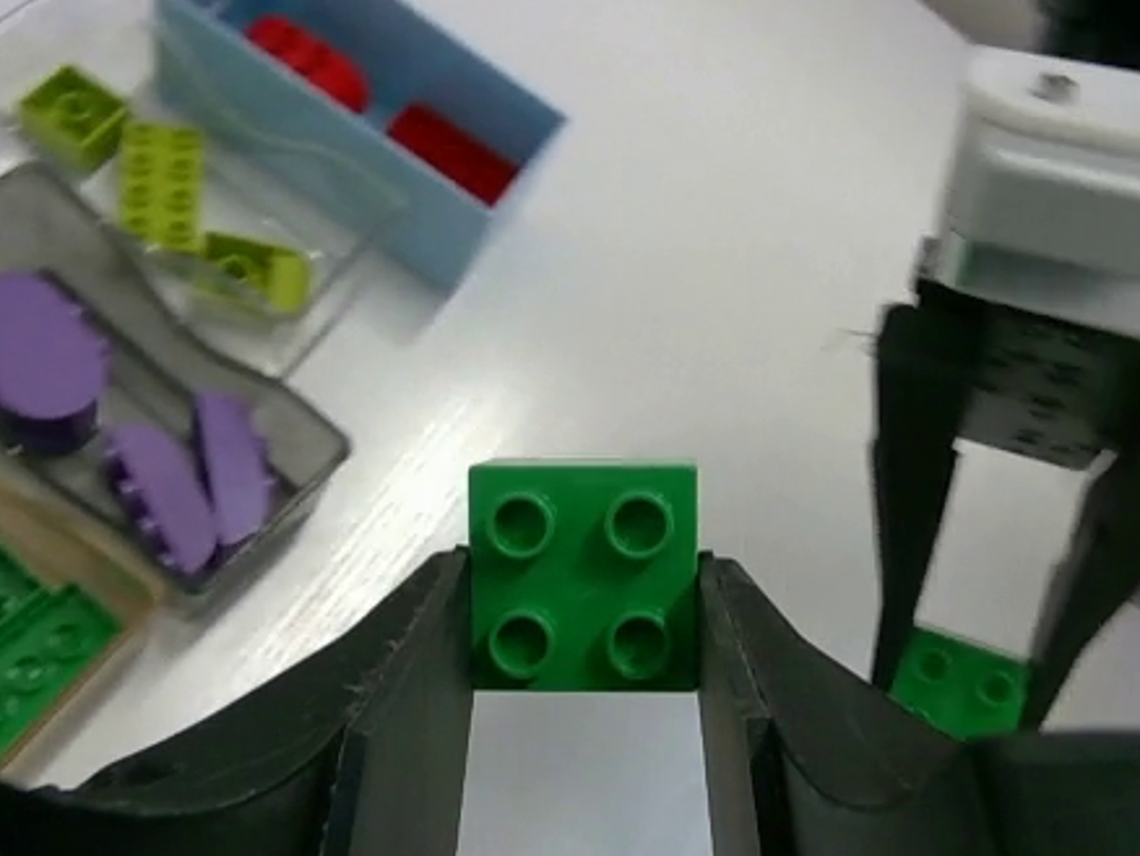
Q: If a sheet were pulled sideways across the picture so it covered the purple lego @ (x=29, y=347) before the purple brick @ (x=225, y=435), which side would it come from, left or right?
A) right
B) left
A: B
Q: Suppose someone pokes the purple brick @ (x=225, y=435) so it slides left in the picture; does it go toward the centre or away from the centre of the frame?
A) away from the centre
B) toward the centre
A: A
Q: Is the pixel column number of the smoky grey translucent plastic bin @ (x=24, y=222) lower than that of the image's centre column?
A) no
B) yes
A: B
